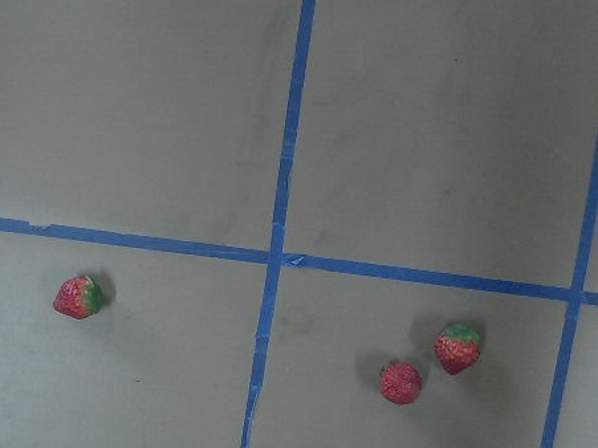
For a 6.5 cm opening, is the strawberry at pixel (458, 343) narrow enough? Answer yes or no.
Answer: yes
